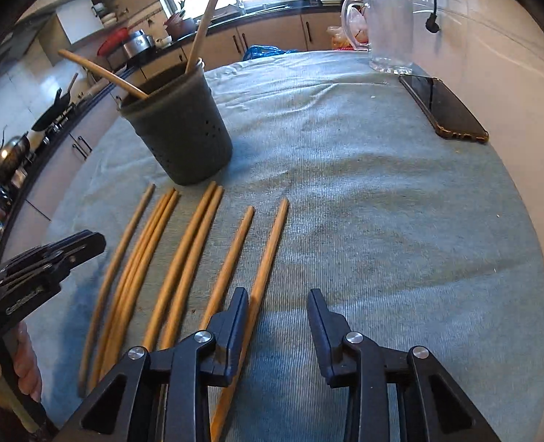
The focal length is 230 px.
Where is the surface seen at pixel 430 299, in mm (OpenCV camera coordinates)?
(98, 47, 107)

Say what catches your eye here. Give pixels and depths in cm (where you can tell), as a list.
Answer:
- phone (445, 108): 19.4 cm
- clear jug (388, 31)
- dark holder (181, 129): 15.9 cm
- towel-covered counter (371, 203): 15.4 cm

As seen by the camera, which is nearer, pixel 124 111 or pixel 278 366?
pixel 278 366

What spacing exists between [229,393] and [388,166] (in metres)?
0.204

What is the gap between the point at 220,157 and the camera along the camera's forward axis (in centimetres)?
20.4

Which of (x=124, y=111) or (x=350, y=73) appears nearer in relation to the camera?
(x=124, y=111)

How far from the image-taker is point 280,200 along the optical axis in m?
0.173

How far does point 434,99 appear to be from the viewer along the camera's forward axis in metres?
0.208

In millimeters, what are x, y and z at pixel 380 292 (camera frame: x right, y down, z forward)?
(65, 42, 119)

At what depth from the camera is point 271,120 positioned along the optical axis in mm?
240

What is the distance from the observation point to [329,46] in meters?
0.991

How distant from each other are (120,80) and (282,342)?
24.8 cm

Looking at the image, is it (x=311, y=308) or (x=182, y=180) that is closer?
(x=311, y=308)

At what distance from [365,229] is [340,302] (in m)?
0.053

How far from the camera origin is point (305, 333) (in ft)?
0.382

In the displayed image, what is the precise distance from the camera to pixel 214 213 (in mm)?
180

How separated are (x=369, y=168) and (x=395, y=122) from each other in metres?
0.087

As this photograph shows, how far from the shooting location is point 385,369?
61 mm
